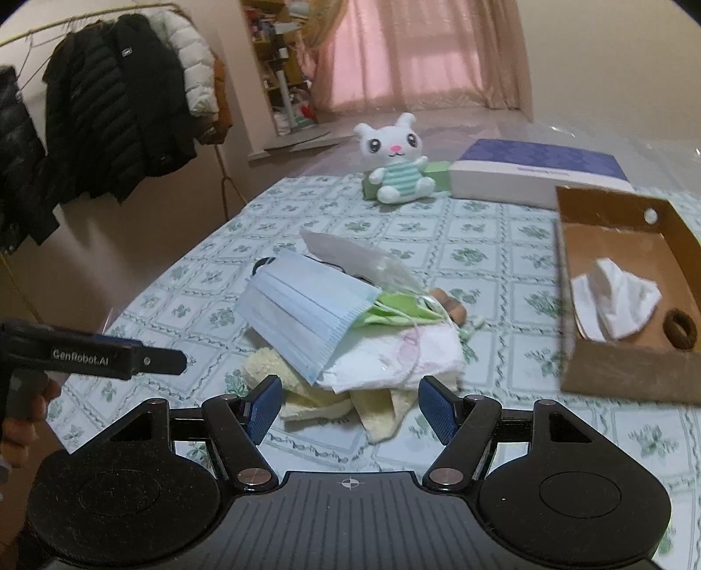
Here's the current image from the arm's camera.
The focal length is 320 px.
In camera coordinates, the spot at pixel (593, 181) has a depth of 16.1 inches.
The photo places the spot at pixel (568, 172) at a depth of 17.8 inches.
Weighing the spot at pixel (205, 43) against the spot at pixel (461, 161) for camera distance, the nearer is the spot at pixel (461, 161).
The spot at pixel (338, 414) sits 10.6 inches from the camera.
